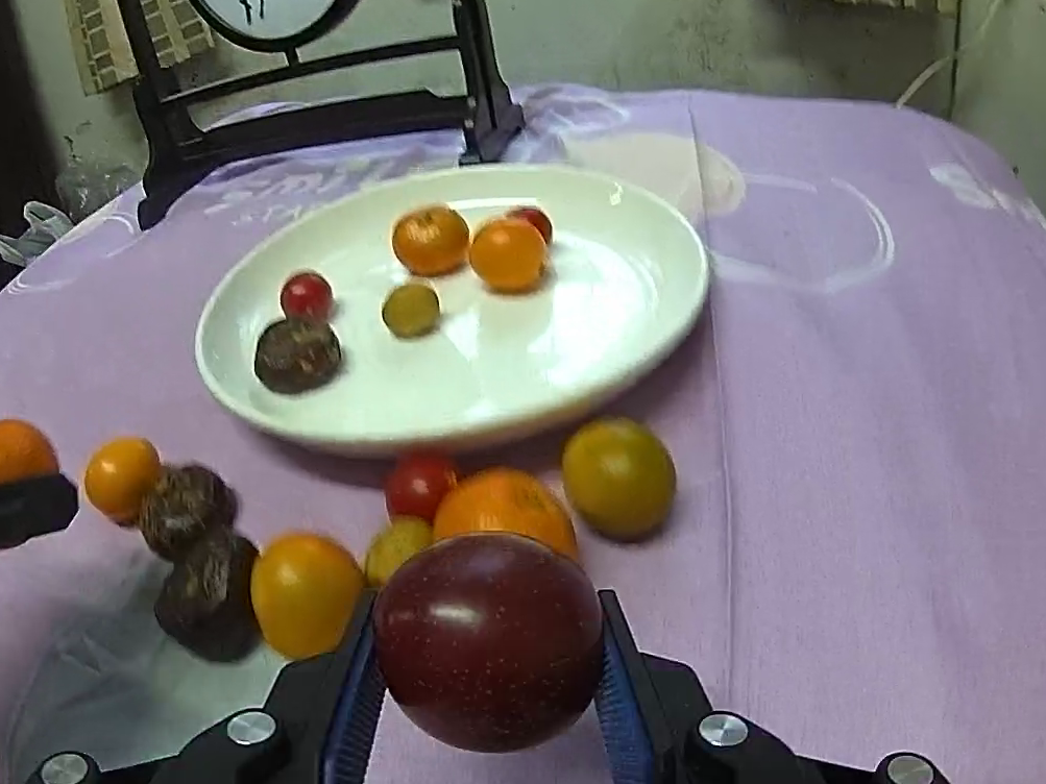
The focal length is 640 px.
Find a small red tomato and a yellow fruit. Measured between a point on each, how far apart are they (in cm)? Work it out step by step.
Small red tomato: at (419, 481), depth ≈ 22.0 cm
Yellow fruit: at (616, 466), depth ≈ 20.4 cm
Gap in the image plane ≈ 6.5 cm
Depth gap = 22.0 − 20.4 = 1.6 cm
Total distance = √(gap in the image plane² + depth gap²) = √(6.5² + 1.6²) = 6.7 cm
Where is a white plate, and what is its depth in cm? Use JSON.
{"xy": [506, 368], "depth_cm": 28.7}
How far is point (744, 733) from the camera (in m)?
0.073
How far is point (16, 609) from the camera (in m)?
0.231
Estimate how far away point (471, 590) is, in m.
0.099
